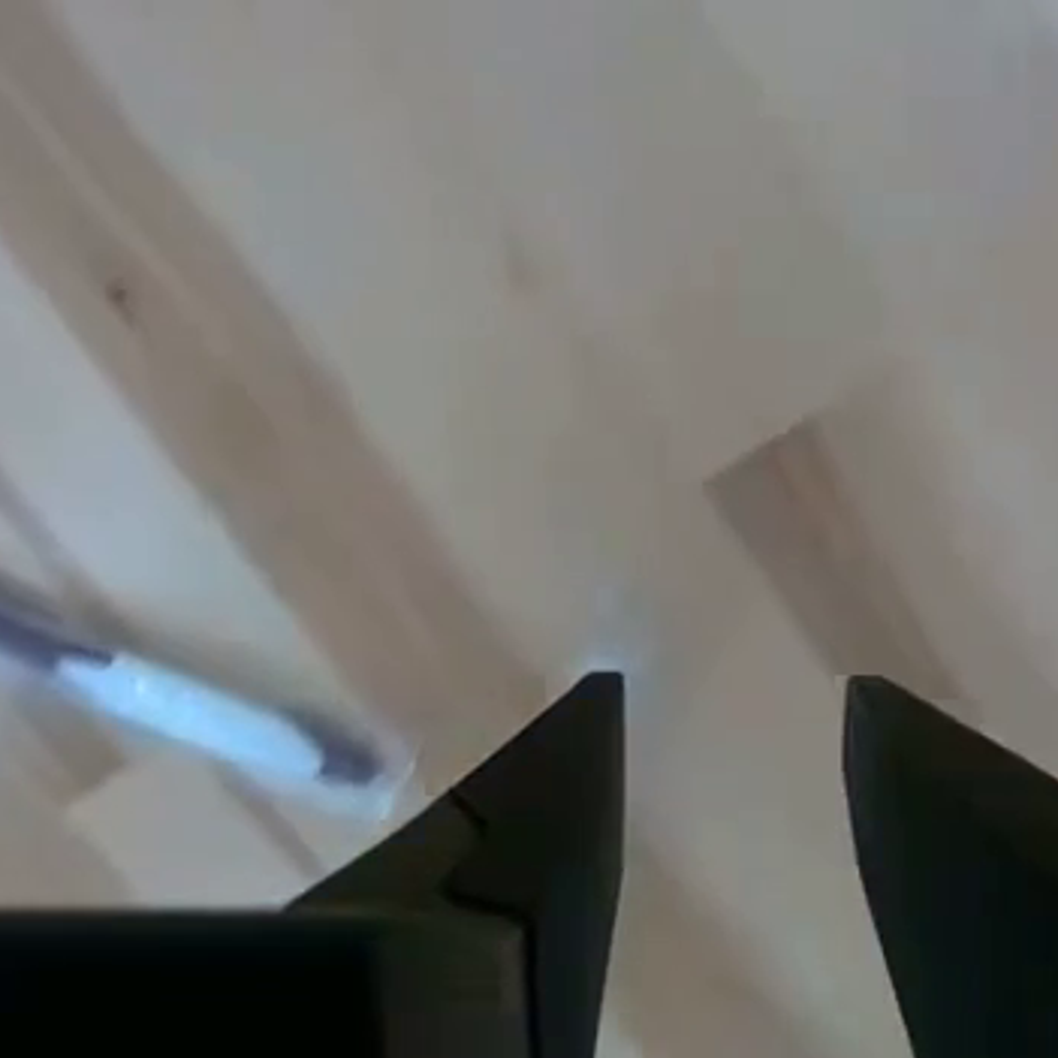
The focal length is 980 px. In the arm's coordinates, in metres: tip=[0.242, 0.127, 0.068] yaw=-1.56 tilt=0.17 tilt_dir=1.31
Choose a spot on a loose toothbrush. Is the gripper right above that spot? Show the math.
Loose toothbrush: pixel (67, 652)
Where the gripper would land: (767, 513)
Offset right in the picture ≈ -0.153 m
Offset up in the picture ≈ -0.037 m
Picture right, in the arm's axes = (cos(yaw), sin(yaw)) = (cos(-1.56), sin(-1.56)) = (0.011, -1.000)
Picture up, in the arm's axes = (-sin(yaw), cos(yaw)) = (1.000, 0.011)
Move = offset right × picture right + offset up × picture up = -0.153 × (0.011, -1.000) + (-0.037) × (1.000, 0.011) = (-0.039, 0.153) m
Target = tip + move = (0.242, 0.127) + (-0.039, 0.153) = (0.203, 0.280) m
Distance to move = √((-0.039)² + 0.153²) = 0.158 m
Lined up (within 0.02 m)? 0.158 ≥ 0.02, so no
